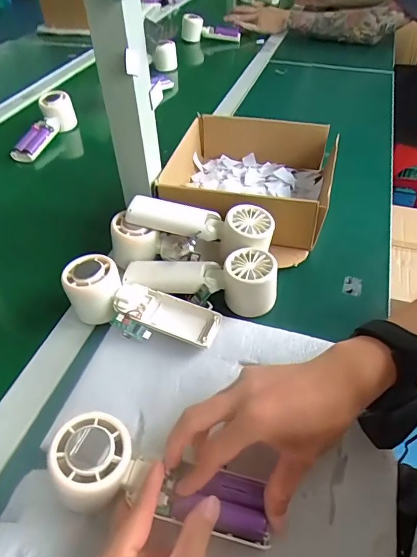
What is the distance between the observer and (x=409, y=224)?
3.993ft

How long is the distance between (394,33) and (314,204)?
95.7 centimetres

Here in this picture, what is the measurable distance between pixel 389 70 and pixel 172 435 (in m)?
0.998

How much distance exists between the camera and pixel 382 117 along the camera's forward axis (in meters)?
1.078

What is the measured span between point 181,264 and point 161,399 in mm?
151

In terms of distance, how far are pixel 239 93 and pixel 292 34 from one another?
20.4cm

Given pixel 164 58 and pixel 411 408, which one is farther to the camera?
pixel 164 58

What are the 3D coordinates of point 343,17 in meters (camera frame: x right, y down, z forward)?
(0.343, -0.663, 1.021)

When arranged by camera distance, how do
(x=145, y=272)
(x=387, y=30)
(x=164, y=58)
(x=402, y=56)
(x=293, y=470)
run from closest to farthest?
1. (x=293, y=470)
2. (x=145, y=272)
3. (x=164, y=58)
4. (x=387, y=30)
5. (x=402, y=56)

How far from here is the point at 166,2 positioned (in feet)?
4.851

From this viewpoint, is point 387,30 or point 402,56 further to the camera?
point 402,56

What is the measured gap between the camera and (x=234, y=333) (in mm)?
404

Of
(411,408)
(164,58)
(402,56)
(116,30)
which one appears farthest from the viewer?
(402,56)

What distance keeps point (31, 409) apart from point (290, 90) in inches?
39.17

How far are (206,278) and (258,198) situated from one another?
115mm

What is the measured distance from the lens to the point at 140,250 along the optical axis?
0.461 metres

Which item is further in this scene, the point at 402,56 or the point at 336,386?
the point at 402,56

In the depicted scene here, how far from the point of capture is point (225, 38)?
1.128 metres

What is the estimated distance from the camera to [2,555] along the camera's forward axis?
284 millimetres

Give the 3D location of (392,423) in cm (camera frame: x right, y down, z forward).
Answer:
(14.9, 11.7, 32.5)

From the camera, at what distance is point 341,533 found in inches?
11.29

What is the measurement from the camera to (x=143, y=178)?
0.490 meters

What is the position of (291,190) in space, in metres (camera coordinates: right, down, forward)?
(0.118, -0.125, 0.569)
